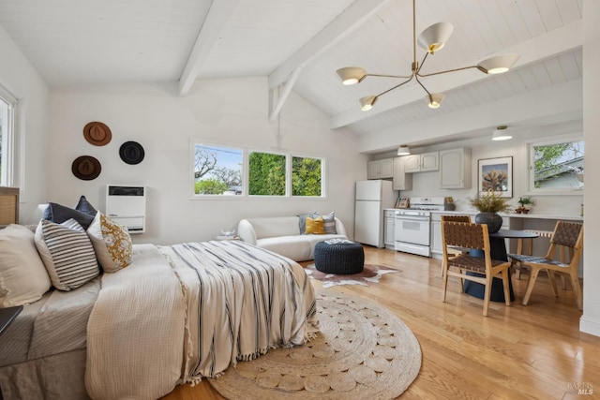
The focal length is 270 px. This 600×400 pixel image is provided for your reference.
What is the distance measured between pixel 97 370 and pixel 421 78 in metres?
4.76

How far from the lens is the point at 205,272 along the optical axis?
73.4 inches

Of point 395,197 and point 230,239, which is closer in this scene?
point 230,239

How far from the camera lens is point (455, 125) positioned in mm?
4523

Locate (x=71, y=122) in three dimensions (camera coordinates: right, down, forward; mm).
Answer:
(-3003, -1024, 3520)

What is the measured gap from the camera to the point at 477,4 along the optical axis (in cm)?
292

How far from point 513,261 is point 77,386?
452 centimetres

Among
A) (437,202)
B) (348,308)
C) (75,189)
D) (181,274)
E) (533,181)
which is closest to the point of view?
(181,274)

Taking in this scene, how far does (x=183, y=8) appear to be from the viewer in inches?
93.6

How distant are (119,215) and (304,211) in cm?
324

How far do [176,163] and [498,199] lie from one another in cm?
447

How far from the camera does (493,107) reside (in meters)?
4.06

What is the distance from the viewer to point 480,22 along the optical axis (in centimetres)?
310

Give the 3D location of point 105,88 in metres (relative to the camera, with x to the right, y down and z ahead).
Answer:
(-2.70, -1.55, 3.71)

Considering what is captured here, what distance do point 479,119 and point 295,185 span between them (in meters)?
3.39

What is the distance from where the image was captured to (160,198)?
4125mm

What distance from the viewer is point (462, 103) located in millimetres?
4320

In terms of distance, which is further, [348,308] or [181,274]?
[348,308]

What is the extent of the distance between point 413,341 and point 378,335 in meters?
0.26

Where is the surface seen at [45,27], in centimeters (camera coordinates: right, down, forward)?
(-211, -143, 222)

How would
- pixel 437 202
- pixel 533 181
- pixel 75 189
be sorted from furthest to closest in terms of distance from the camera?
pixel 437 202, pixel 533 181, pixel 75 189

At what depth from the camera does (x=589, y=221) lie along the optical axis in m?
2.21
